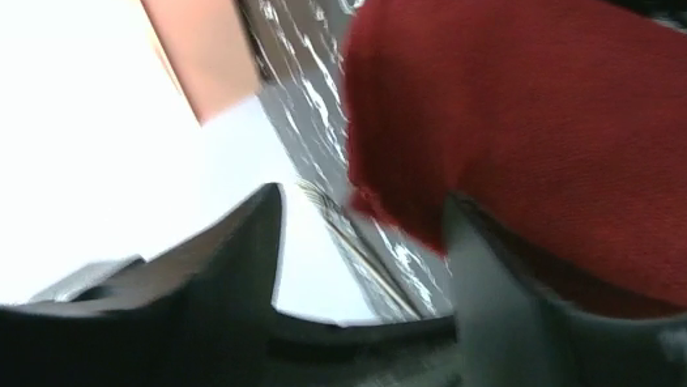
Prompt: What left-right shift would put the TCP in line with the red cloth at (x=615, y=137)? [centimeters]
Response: right by 5.8

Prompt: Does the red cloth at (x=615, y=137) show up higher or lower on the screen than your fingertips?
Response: higher

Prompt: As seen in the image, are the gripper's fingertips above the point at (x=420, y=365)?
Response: yes

